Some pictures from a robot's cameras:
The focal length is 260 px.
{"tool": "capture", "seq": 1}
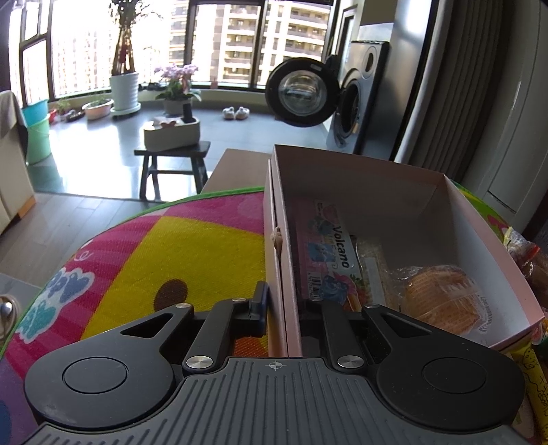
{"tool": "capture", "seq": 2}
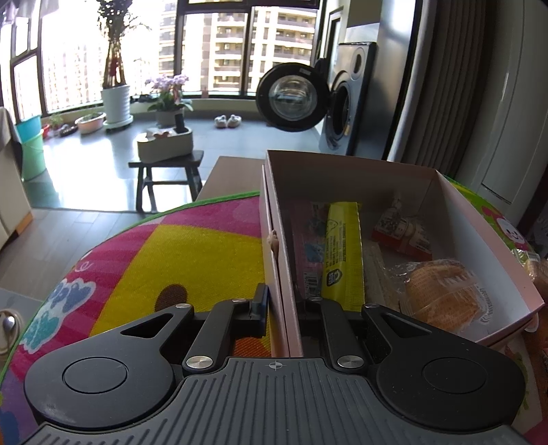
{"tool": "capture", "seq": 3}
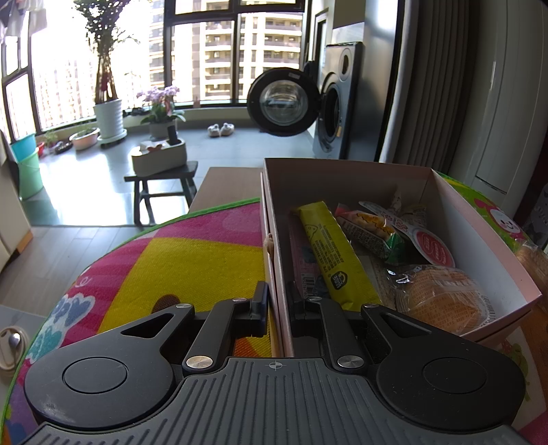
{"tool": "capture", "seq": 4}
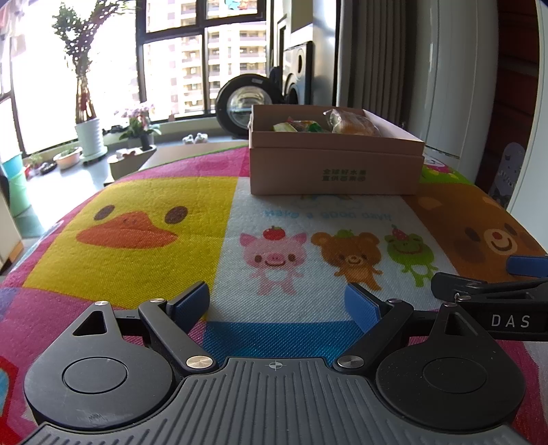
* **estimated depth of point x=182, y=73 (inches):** 85
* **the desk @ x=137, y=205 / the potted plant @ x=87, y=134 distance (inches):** 96
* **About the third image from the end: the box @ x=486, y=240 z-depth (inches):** 7
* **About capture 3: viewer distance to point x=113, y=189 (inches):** 52
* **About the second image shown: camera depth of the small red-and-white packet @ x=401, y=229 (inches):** 9
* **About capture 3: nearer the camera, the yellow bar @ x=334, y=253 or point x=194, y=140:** yellow bar @ x=334, y=253
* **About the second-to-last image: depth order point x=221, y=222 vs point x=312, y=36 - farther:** point x=312, y=36
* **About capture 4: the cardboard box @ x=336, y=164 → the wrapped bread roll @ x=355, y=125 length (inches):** 5
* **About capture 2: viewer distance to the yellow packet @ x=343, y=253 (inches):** 7
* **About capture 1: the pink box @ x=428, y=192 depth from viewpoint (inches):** 10
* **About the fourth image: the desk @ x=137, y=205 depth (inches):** 10
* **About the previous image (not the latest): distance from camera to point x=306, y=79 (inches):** 59
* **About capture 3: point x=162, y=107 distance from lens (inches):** 76
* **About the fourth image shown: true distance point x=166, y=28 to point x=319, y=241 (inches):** 111
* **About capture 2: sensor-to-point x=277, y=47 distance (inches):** 80
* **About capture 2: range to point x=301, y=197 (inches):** 10
